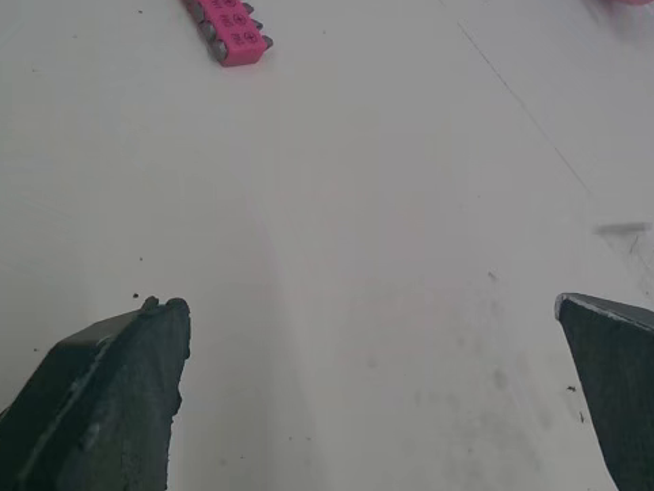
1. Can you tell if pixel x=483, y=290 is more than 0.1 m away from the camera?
Yep
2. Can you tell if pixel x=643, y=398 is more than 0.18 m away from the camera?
Nope
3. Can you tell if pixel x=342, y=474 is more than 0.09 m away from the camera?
Yep
